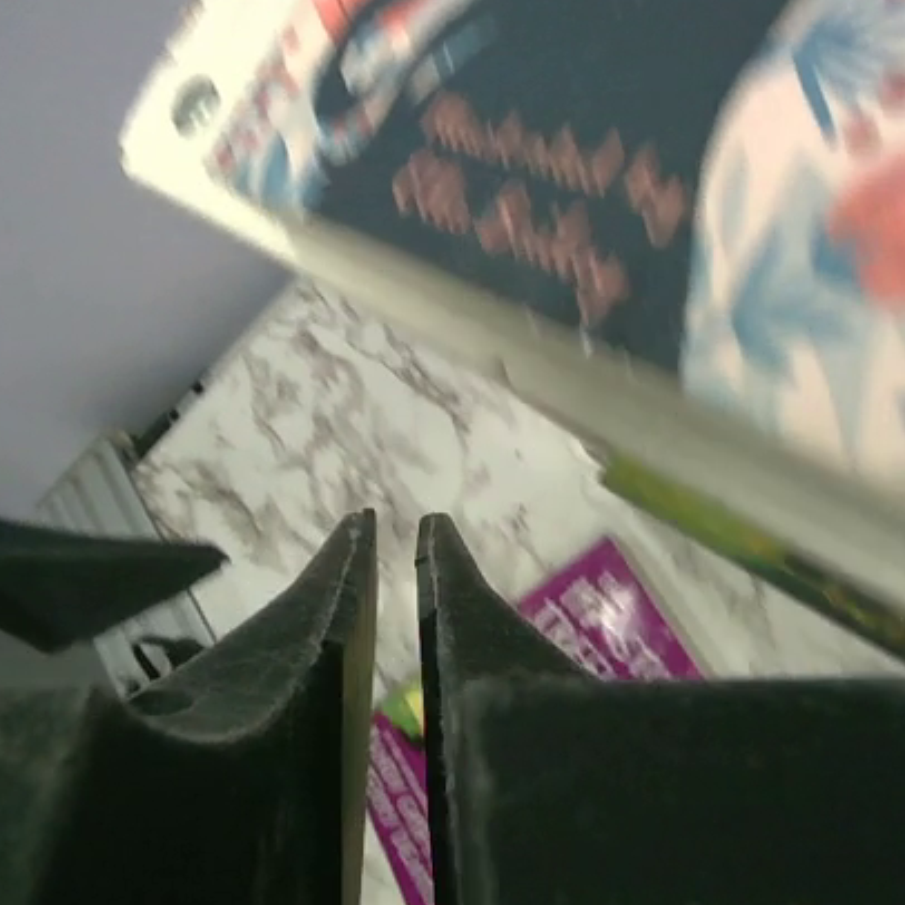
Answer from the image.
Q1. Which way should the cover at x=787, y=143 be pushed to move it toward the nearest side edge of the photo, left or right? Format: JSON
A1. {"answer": "right"}

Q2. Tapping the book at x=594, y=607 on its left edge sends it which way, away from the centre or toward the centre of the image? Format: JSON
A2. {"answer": "away from the centre"}

